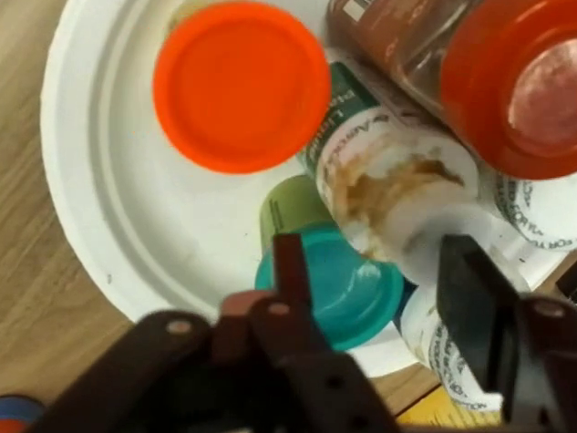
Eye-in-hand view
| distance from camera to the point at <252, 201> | 269 millimeters |
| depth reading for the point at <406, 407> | 344 millimeters |
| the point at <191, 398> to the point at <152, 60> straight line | 149 millimeters |
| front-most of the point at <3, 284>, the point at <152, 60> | the point at <152, 60> |
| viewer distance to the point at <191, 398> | 115 millimeters |
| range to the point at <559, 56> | 137 millimeters |
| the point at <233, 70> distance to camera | 185 millimeters |
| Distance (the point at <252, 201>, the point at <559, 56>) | 151 millimeters |
